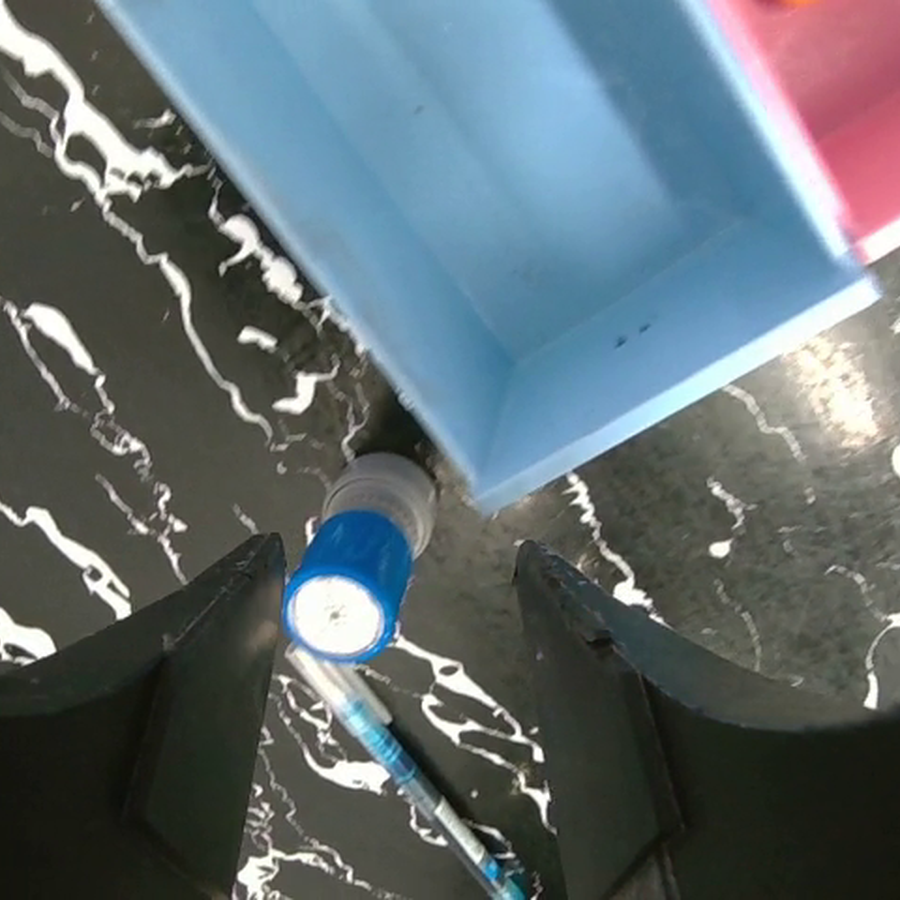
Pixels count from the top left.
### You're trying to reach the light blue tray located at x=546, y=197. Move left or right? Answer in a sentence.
To line up with the light blue tray located at x=546, y=197, the gripper must shift right.

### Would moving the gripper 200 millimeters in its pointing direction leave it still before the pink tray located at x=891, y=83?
no

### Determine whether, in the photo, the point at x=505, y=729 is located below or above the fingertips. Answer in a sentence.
In the photo, the point at x=505, y=729 is below the fingertips.

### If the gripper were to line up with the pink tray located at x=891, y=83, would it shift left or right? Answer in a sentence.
In the photo, the pink tray located at x=891, y=83 is found to the right of the gripper.

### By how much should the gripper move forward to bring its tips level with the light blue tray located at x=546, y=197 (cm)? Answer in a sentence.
Only counting the approach direction, the light blue tray located at x=546, y=197 is forward of the fingertip plane by 8.5 centimeters.

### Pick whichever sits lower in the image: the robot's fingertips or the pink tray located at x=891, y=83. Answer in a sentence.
In the image, the robot's fingertips appear lower than the pink tray located at x=891, y=83.

